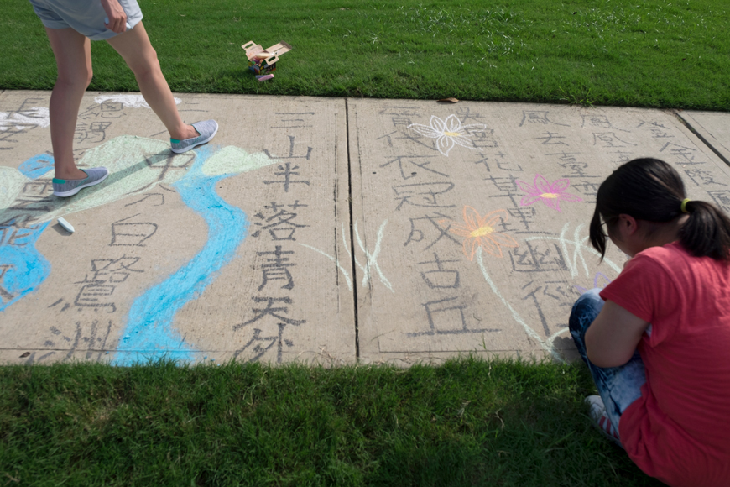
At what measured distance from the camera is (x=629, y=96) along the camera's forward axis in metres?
4.00

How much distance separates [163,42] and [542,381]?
442 centimetres

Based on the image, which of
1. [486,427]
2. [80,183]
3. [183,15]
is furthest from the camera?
[183,15]

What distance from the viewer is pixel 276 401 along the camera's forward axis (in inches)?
74.8

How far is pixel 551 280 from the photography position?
249 centimetres

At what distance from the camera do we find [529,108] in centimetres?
388

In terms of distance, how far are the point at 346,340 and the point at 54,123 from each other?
2070mm

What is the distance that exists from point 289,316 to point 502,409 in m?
1.02

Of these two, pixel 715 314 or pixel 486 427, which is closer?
pixel 715 314

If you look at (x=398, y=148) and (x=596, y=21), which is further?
(x=596, y=21)

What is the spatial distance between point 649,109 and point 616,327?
3103mm

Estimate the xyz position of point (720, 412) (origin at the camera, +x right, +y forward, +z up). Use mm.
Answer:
(1085, 1462, -516)

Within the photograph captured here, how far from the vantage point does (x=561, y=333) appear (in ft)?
7.37

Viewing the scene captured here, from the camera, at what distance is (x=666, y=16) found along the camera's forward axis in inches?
220

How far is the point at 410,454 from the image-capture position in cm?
176

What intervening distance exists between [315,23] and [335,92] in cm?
163

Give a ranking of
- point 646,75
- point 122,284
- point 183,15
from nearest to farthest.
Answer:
point 122,284
point 646,75
point 183,15

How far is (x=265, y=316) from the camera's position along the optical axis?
2244 millimetres

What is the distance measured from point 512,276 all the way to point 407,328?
67 centimetres

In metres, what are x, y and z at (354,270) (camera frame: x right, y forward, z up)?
(-0.05, 2.48, -0.14)

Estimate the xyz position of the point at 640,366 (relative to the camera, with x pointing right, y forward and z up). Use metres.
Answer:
(1.01, 1.75, -0.45)

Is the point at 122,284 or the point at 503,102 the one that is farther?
the point at 503,102

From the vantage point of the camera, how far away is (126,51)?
277 cm
